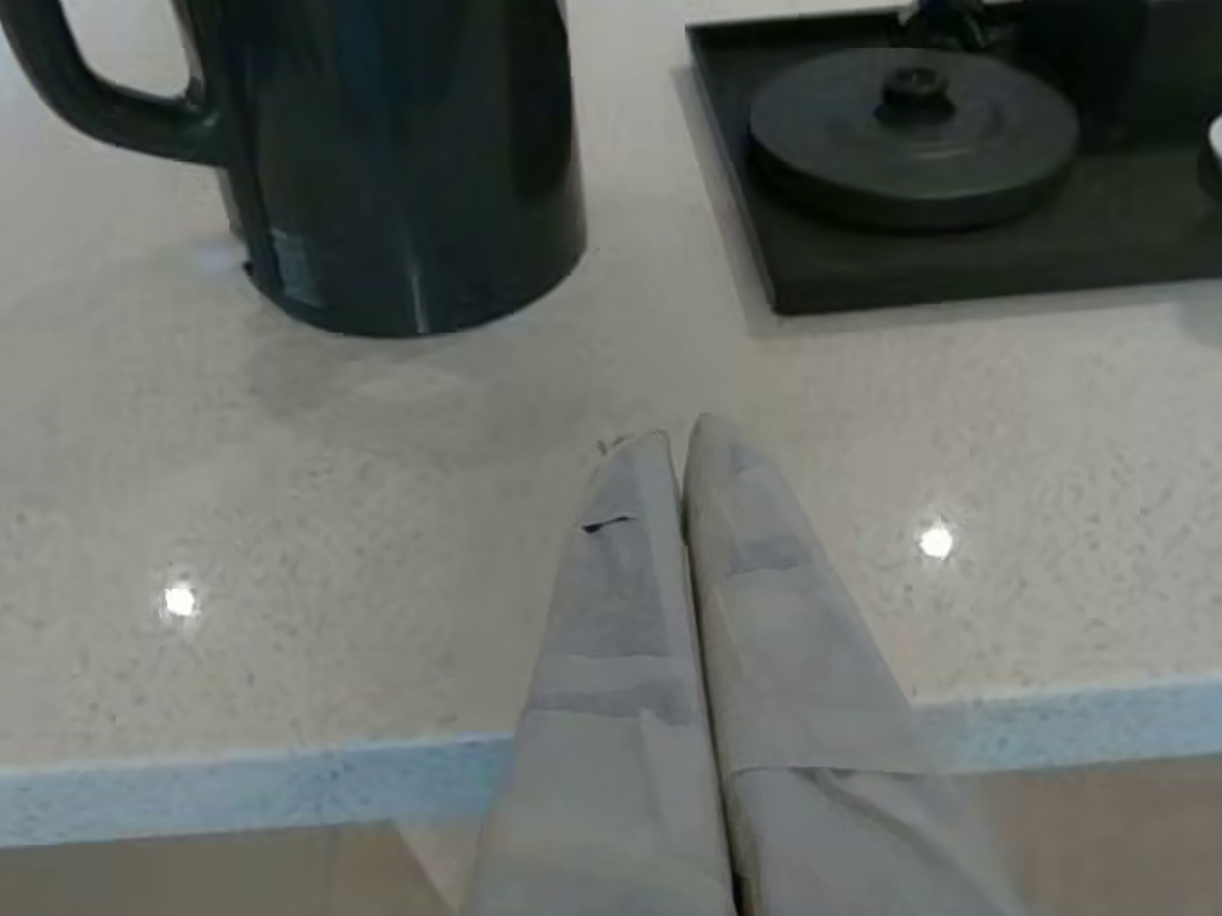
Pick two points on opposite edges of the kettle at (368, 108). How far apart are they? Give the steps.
True span ≈ 18.1 cm
Edge pixels: (50, 108), (573, 108)
Apparent span = 573 − 50 = 523 px
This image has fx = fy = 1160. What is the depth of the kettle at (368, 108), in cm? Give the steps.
Depth = focal length × true span ÷ apparent span = 1160 × 18.1 ÷ 523 = 40.1 cm
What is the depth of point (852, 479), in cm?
37.9
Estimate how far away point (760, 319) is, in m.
0.45
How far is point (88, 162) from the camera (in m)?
0.57
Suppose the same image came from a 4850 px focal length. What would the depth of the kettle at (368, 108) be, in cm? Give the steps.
Depth = focal length × true span ÷ apparent span = 4850 × 18.1 ÷ 523 = 167.8 cm
